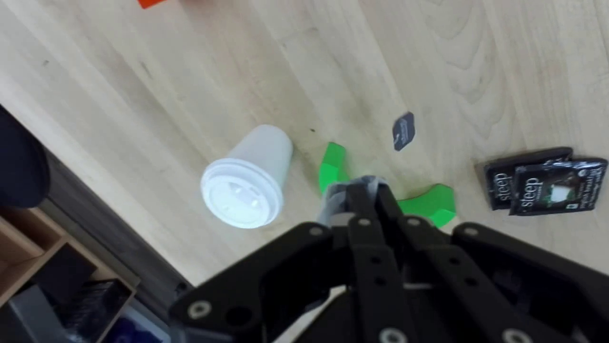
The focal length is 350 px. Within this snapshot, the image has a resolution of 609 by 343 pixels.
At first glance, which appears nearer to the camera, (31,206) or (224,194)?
(224,194)

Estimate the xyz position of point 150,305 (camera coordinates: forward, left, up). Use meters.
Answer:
(2.686, 1.201, -1.021)

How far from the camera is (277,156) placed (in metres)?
0.34

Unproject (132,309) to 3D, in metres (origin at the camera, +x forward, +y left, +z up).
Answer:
(2.502, 1.245, -0.979)

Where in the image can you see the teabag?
(333,199)

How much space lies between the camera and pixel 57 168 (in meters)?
1.96

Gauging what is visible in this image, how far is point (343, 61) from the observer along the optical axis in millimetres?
321

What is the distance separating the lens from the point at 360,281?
89 mm

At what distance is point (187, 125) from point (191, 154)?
44 millimetres

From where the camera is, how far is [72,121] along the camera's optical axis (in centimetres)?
45.8

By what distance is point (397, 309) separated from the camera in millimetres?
77

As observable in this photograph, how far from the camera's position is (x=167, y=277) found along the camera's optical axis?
2387 millimetres

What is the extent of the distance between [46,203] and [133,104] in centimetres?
223.9

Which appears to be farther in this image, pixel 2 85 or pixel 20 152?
pixel 20 152

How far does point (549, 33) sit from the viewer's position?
0.27 metres

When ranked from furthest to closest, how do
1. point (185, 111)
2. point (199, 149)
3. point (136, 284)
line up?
point (136, 284), point (199, 149), point (185, 111)

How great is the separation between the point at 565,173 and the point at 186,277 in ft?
1.91

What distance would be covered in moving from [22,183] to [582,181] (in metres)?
1.47
